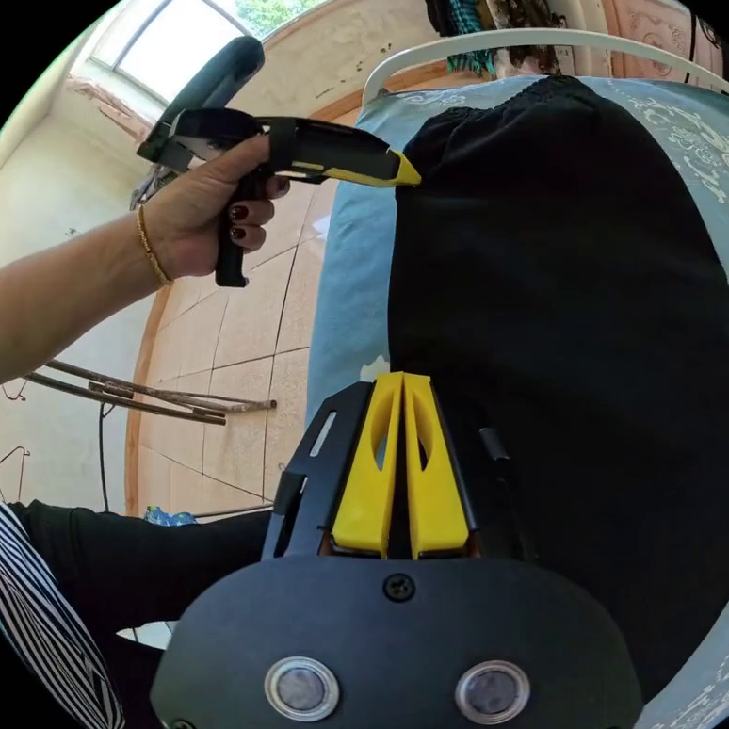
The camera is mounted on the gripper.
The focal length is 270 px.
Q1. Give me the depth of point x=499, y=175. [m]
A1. 0.167 meters.

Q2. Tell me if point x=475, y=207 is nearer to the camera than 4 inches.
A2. No.

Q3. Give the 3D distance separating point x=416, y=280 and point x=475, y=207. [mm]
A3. 77 millimeters.

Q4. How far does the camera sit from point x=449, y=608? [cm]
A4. 3.5 centimeters.

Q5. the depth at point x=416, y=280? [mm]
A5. 196 millimeters.

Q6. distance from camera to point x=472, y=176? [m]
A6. 0.179 meters.

